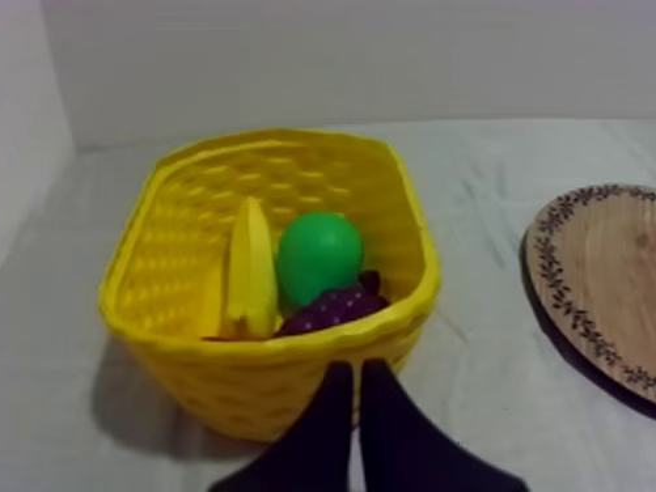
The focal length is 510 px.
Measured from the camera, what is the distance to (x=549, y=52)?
0.600 m

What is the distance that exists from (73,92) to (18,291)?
12.57 inches

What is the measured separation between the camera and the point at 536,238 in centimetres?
41.8

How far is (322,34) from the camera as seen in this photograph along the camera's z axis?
0.593m

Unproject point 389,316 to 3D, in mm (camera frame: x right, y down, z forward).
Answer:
(29, 33, 239)

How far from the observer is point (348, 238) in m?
0.365

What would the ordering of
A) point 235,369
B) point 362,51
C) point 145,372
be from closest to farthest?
point 235,369
point 145,372
point 362,51

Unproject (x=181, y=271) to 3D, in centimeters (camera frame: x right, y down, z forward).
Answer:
(-11.0, 1.9, 37.0)

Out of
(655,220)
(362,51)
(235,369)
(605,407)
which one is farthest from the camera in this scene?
(362,51)

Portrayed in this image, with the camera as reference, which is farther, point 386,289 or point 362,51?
point 362,51

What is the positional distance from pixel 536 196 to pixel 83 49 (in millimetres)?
591

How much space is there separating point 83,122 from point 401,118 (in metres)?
0.445

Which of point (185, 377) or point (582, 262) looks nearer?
point (185, 377)

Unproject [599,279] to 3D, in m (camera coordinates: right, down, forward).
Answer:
(0.223, 0.027, 0.375)

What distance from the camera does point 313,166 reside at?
0.410 metres

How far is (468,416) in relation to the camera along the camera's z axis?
0.303 meters

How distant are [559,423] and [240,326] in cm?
22.0

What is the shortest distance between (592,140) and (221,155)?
472mm

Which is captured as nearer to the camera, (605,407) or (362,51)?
(605,407)

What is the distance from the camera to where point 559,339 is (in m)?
0.340

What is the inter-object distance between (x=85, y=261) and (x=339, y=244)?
0.273 meters

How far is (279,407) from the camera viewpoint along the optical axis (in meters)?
0.251

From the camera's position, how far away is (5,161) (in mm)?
491
